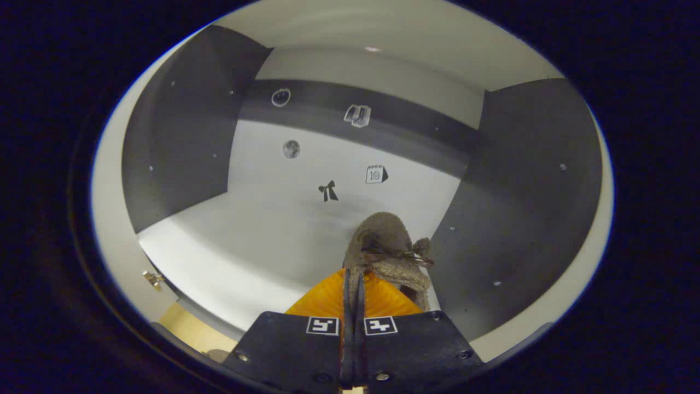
> Find the real distance, not the image one, between the surface at (371, 87) and the white shelf near (246, 246). I need it in metres. Leave out the unit.
0.404
> camera to the surface at (270, 132) longer than camera to the surface at (371, 87)? (yes/no)
yes
> closer to camera: the surface at (264, 191) or the white shelf near (246, 246)?
white shelf near (246, 246)
> If I'm looking through this camera, how far away is the surface at (389, 325) (metres)? Leave out the unit.
0.059
> Okay, the surface at (475, 204) versus the surface at (388, 111): which one's closer to the camera?
surface at (475, 204)
> Give the depth of the surface at (428, 235) relative to the camera. I need it in metres. Leave out the unit.
0.356
> The surface at (389, 325) and the surface at (475, 204): distance (metres)? Leave out the unit.
0.262
